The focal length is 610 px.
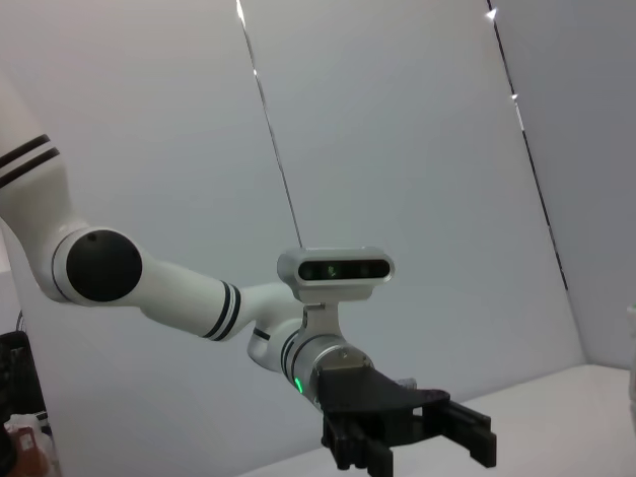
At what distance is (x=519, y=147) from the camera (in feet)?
3.255

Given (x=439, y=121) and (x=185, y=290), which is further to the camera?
(x=439, y=121)

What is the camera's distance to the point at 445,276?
3.142 ft

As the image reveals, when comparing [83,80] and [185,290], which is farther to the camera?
[83,80]

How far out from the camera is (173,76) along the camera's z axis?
89.9 cm

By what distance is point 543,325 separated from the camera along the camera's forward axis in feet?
3.204

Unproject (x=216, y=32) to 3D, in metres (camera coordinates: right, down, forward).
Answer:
(-0.150, -0.303, 0.914)

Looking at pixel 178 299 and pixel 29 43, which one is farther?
pixel 29 43

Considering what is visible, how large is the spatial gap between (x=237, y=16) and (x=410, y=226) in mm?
409

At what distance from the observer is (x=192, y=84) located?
0.903 meters

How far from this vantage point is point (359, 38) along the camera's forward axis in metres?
0.954

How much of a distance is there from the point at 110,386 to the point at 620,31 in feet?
2.635

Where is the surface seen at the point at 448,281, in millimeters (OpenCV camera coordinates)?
(205, 67, 958)

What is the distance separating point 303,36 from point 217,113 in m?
0.179

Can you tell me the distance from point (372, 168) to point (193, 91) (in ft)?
0.953

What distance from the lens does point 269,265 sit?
90.8 centimetres

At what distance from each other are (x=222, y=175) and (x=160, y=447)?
1.292ft

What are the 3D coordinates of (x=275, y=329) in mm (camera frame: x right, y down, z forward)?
(-41, 87, 589)

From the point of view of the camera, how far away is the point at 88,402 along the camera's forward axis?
2.797 feet

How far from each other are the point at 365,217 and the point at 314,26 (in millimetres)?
301

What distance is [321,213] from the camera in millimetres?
927
